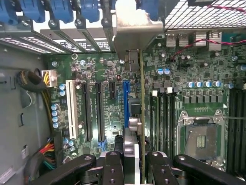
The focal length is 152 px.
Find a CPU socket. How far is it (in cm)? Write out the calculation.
Pixel: (199, 140)
Endpoints: (176, 135), (224, 135)
Size in pixels = 224 - 176 = 48 px
Real size ≈ 7.7 cm
Distance = focal length * real size / size in pixels = 152 * 7.7 / 48 = 24.4 cm
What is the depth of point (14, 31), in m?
0.115
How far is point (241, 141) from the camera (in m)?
0.238
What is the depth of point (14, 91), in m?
0.164
